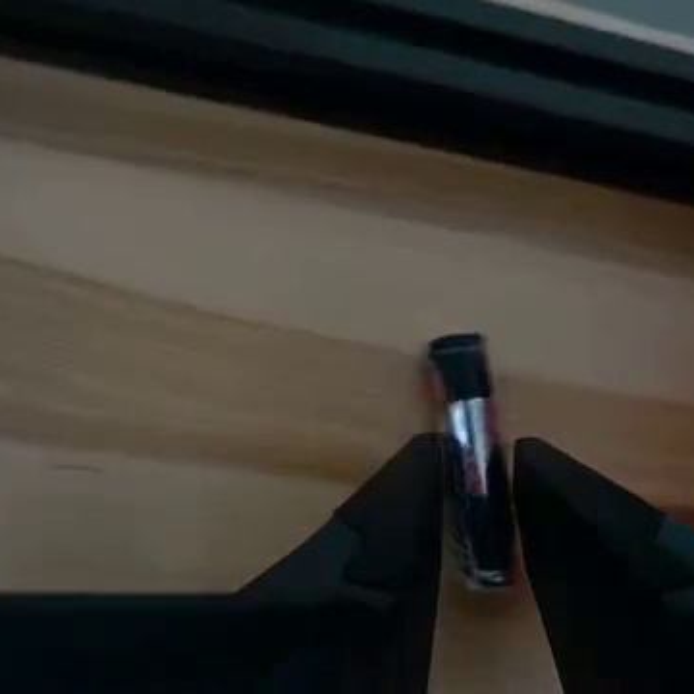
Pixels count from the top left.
range to the battery at column 467, row 434 from gripper tips (millimetres) = 6
